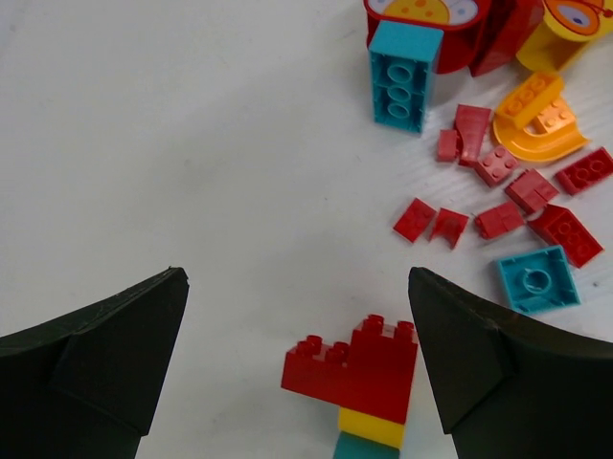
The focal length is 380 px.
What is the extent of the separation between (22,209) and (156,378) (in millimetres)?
313

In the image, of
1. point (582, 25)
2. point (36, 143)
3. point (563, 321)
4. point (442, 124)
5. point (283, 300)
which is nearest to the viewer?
point (582, 25)

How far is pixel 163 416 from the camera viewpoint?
284 millimetres

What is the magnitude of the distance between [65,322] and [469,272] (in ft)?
0.670

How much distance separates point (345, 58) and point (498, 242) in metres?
0.155

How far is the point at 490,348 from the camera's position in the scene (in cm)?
8.2

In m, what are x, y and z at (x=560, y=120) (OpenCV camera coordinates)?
(0.138, -0.063, 0.204)

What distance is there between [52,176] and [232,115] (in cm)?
18.5

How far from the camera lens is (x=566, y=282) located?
0.625 feet

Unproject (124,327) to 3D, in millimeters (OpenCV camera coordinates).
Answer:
(-51, 26, 103)

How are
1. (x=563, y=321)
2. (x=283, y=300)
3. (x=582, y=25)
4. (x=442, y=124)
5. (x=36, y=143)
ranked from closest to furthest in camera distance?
(x=582, y=25)
(x=563, y=321)
(x=442, y=124)
(x=283, y=300)
(x=36, y=143)

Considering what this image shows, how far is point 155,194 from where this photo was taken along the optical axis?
296mm

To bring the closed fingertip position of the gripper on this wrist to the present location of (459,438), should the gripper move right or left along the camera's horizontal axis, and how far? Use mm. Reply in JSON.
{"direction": "right", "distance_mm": 47}

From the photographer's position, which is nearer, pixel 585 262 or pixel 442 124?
pixel 585 262

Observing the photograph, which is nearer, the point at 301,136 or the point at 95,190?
the point at 301,136

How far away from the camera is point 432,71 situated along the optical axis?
0.616ft

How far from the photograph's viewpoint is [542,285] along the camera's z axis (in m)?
0.195

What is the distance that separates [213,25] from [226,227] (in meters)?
0.158

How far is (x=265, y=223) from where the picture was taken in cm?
26.5

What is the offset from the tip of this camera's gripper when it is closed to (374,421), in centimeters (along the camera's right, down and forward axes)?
(3.7, 7.3, 2.8)

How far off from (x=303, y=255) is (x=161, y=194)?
0.418 feet

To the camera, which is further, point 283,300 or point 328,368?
point 283,300

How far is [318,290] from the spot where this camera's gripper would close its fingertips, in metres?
0.105

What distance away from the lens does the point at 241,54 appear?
10.95 inches

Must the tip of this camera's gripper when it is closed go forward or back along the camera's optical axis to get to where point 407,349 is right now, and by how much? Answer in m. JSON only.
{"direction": "forward", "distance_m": 0.024}

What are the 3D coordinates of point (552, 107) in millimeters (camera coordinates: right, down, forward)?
(135, -71, 206)

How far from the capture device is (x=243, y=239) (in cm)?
27.0
